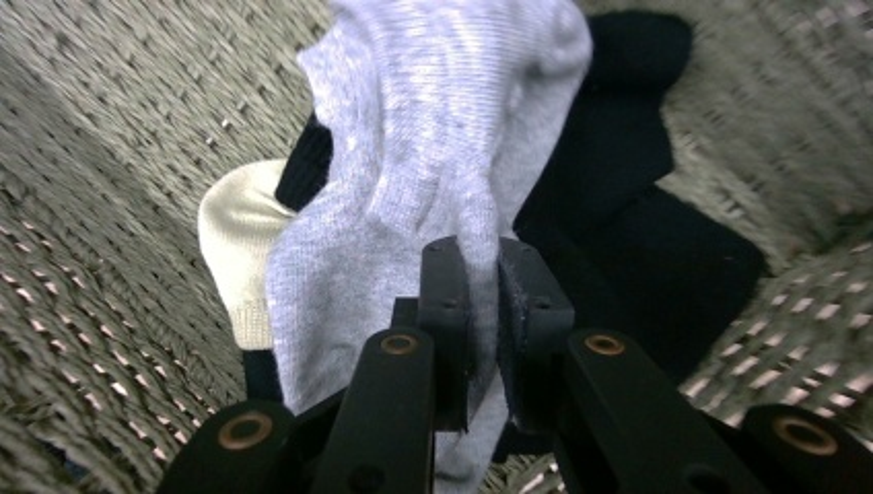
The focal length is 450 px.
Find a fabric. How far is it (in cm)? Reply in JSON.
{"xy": [243, 219], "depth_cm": 15.6}
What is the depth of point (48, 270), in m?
0.170
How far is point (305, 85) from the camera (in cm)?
17.1
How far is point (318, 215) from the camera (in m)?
0.102
